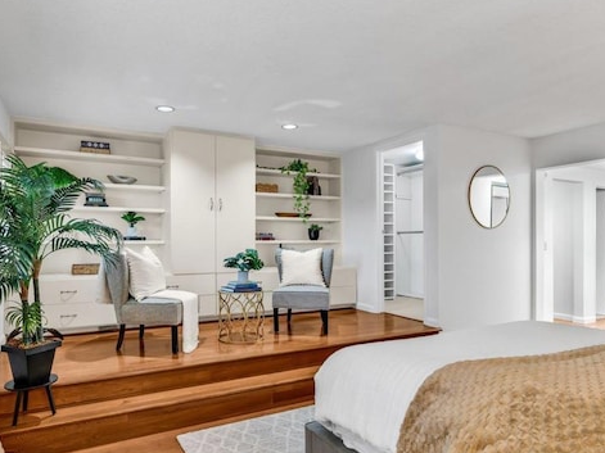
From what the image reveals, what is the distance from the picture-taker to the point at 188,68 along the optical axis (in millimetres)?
2855

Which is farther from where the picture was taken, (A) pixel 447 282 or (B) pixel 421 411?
(A) pixel 447 282

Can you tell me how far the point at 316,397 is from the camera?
6.16 ft

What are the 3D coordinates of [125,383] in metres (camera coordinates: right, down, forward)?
(-1.22, 1.08, 2.66)

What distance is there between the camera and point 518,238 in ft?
16.7

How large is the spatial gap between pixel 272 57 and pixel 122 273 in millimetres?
2007

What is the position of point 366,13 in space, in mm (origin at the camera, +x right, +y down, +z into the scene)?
(337, -1153, 2268)

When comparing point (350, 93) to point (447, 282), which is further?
point (447, 282)

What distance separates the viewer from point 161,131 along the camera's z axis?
4.47 m

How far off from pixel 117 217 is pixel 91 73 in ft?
6.72

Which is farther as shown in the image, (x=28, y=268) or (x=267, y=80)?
(x=267, y=80)

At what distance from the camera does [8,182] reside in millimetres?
2197

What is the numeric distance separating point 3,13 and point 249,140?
9.51ft

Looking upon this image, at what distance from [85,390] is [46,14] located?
2.30 meters

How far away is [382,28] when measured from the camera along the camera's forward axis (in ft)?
8.02

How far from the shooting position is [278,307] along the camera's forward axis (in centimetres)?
399

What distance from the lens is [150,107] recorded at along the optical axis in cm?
364

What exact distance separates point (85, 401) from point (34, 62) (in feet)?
7.68

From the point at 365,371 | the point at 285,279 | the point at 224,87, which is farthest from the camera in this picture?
the point at 285,279

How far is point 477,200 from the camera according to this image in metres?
4.76

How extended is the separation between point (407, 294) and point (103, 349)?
5166 mm

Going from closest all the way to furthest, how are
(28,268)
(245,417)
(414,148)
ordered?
(28,268) < (245,417) < (414,148)

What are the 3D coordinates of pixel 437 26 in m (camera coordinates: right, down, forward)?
(0.76, -1.15, 2.45)
